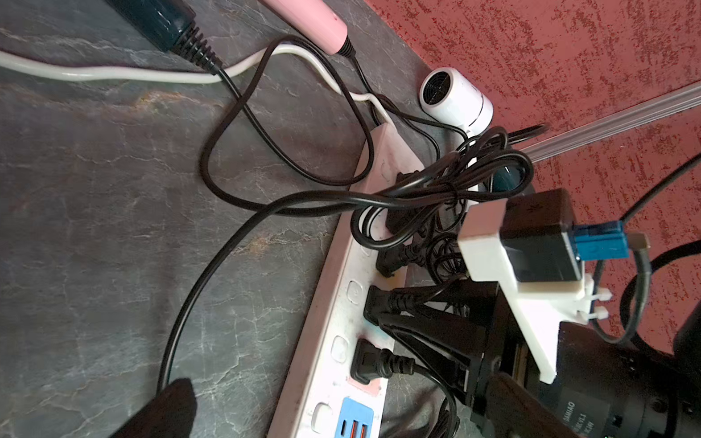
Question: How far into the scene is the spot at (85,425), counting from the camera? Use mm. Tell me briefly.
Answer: The camera sees the spot at (85,425) at a depth of 137 millimetres.

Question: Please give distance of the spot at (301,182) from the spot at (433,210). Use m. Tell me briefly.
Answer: The 3D distance between the spot at (301,182) and the spot at (433,210) comes to 0.12 metres.

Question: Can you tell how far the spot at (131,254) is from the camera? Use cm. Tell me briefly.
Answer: Relative to the camera, the spot at (131,254) sits at a depth of 16 centimetres.

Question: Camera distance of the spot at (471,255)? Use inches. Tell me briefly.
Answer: The camera is separated from the spot at (471,255) by 6 inches.

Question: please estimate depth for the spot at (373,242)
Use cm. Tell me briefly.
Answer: The spot at (373,242) is at a depth of 18 centimetres.

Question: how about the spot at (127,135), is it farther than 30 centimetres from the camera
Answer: No.

